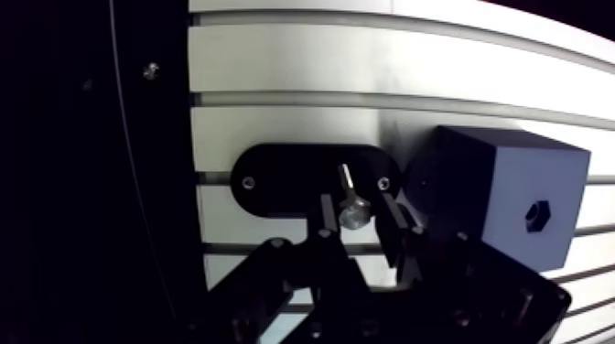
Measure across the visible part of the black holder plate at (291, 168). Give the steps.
Actual size ≈ 10.4 cm
Edges: (231, 180), (400, 180)
Size in the image = 400 - 231 = 169 px
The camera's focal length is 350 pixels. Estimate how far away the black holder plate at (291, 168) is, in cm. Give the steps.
Distance = focal length · actual size / size in the image = 350 · 10.4 / 169 = 21.5 cm
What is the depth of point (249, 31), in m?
0.194
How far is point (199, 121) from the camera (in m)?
0.208
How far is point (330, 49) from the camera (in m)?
0.198
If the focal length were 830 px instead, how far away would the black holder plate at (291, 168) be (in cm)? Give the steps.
Distance = focal length · actual size / size in the image = 830 · 10.4 / 169 = 51.1 cm
